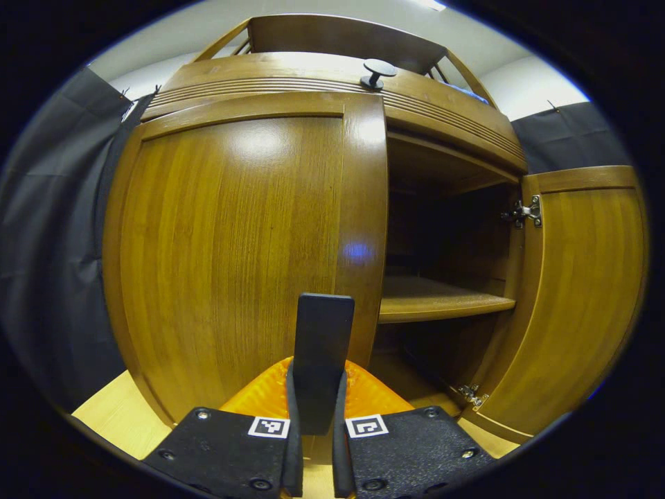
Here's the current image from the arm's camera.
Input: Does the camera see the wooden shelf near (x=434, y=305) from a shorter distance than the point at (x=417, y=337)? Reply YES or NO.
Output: YES
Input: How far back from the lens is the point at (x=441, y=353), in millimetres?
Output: 432 millimetres
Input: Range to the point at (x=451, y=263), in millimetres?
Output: 444 millimetres
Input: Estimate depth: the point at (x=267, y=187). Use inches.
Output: 6.2 inches
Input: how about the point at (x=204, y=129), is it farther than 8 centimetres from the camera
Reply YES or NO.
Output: YES
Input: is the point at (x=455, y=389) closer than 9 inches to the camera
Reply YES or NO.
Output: NO
